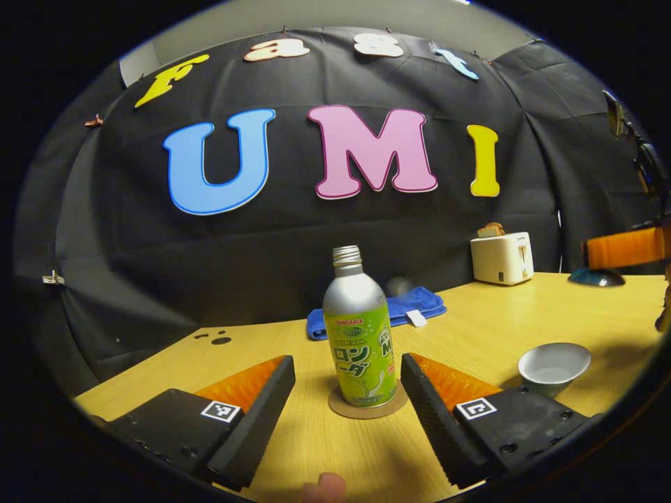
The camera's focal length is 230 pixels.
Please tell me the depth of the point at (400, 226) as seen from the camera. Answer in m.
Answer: 0.60 m
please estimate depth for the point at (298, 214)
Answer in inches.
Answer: 22 in
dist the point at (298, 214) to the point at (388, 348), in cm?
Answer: 45 cm
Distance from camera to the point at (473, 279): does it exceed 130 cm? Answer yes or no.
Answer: no
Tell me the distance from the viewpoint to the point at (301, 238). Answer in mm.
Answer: 576 mm
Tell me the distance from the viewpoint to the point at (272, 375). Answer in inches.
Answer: 4 in
